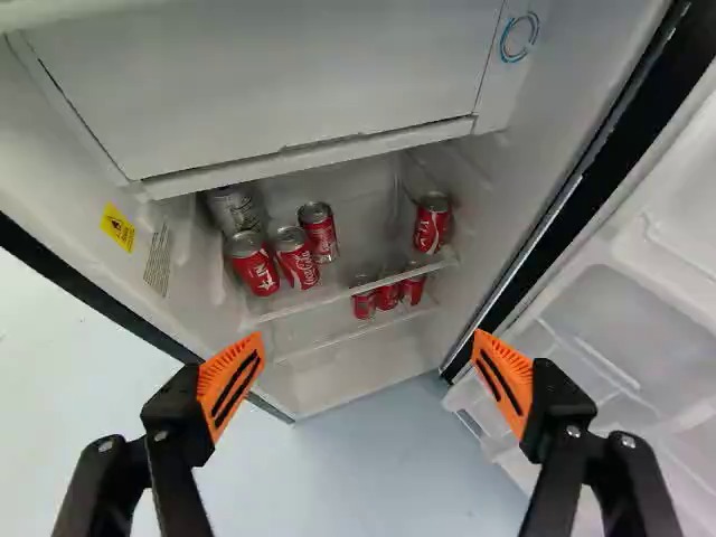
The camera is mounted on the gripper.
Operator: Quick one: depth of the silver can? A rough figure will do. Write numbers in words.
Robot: three hundred ninety millimetres
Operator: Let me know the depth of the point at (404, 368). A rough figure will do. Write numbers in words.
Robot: seven hundred fifty-five millimetres
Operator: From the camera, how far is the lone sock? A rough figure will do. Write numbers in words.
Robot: not visible
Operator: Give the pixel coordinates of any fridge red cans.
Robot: (299, 263)
